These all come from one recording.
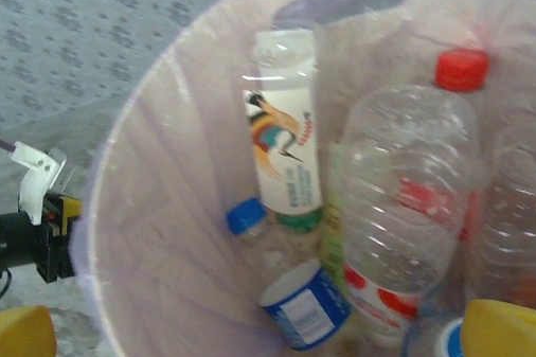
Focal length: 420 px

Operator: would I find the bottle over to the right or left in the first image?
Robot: right
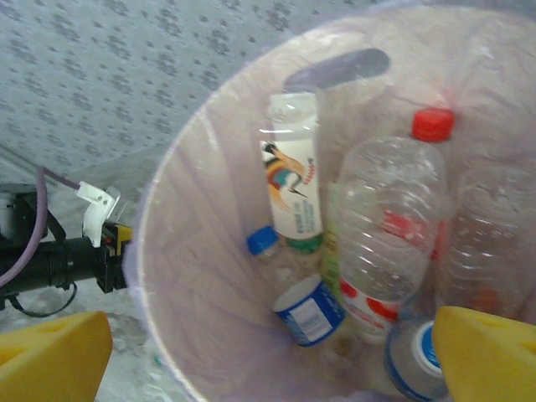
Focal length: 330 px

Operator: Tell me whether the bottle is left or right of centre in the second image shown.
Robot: right
